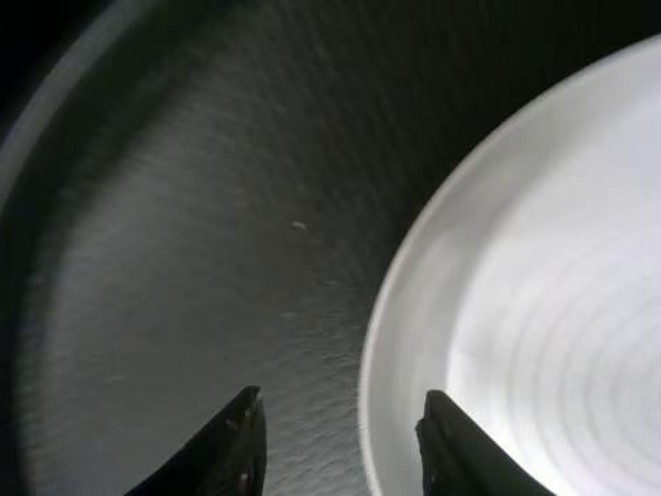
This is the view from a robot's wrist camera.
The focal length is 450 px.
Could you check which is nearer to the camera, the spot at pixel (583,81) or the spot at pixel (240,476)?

The spot at pixel (240,476)

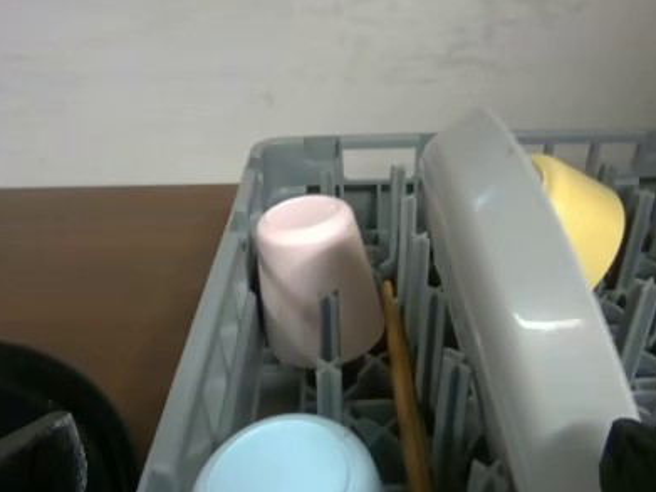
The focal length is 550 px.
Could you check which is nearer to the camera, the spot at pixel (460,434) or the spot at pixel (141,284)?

The spot at pixel (460,434)

